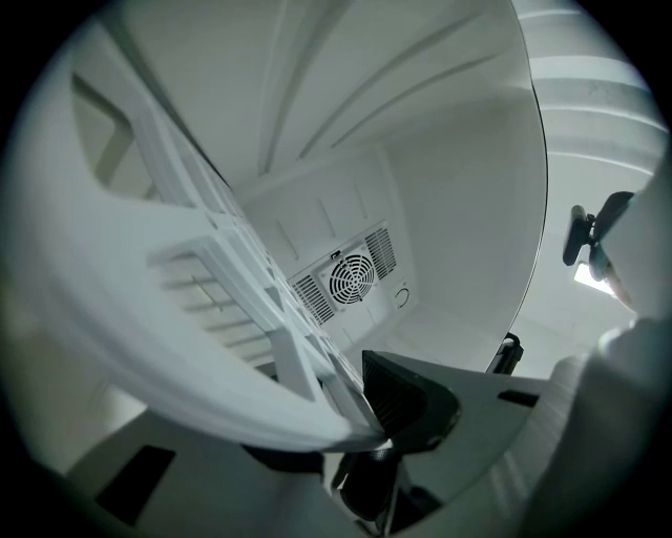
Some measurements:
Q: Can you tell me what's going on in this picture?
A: A fisheye view looks into an open, pale, empty-looking compartment with a vented fan at the back, a white slatted plastic piece on the left and dark gripper parts at the bottom.
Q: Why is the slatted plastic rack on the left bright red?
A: It's white, not red.
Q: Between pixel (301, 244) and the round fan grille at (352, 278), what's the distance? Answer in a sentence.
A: It comes to 9.7 cm.
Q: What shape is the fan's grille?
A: The fan's grille is round.
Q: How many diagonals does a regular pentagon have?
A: A regular pentagon has five diagonals.
